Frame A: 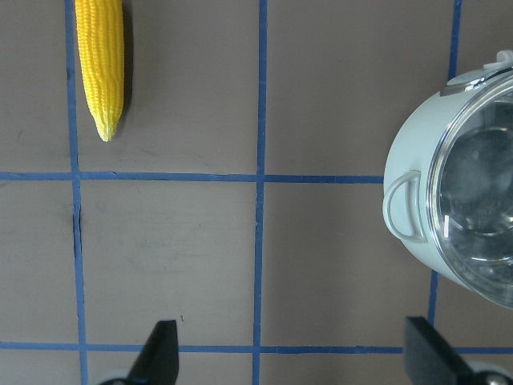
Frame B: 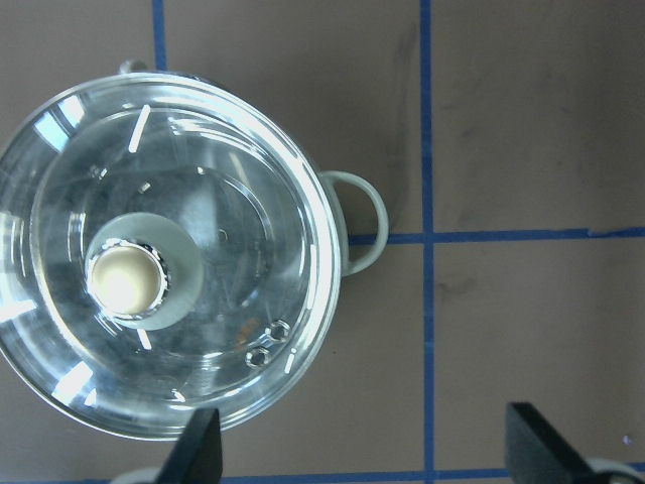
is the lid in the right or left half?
left
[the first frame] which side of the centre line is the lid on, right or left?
right
